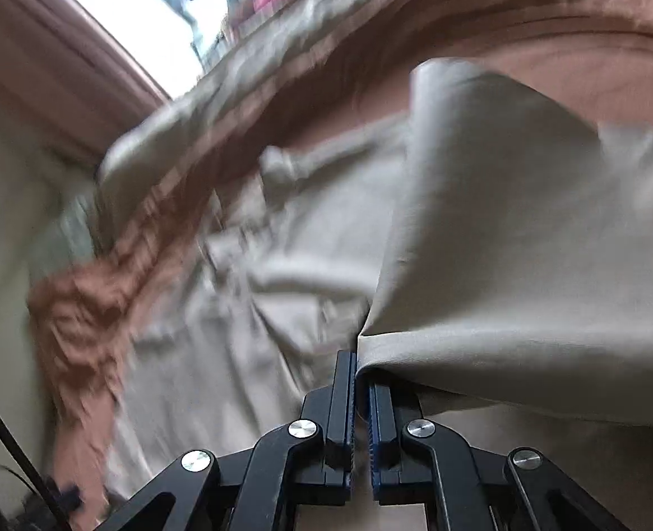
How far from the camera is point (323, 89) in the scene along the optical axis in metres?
0.558

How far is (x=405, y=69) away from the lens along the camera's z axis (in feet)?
1.582

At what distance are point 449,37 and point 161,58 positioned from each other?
4.516 feet

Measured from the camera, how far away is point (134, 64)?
111.7 cm

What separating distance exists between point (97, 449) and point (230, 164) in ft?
2.006

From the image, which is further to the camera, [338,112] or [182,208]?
[182,208]

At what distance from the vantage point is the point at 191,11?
5.790 feet

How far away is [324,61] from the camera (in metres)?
0.545

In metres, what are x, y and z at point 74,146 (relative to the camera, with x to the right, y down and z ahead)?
(-1.275, -0.598, 1.362)

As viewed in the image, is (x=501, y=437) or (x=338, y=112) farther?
(x=338, y=112)

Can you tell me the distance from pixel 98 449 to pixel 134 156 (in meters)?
0.798

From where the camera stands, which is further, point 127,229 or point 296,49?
point 127,229

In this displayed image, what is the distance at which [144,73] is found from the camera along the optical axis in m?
1.163

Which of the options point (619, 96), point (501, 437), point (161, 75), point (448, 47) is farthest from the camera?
point (161, 75)

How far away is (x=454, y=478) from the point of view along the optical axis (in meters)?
0.060

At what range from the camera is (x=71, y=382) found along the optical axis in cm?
69.3

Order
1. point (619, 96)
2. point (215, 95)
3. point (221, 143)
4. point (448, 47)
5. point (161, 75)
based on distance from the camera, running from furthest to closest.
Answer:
1. point (161, 75)
2. point (215, 95)
3. point (221, 143)
4. point (448, 47)
5. point (619, 96)

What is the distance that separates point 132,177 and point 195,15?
165.9 cm

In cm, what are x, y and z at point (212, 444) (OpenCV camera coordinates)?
(-10.8, 16.2, 28.4)

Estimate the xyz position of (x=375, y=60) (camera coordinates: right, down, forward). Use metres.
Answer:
(0.073, -0.341, 0.514)

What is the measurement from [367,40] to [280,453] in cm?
61.3

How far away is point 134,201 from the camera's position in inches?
36.91

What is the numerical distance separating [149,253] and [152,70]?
0.952 meters
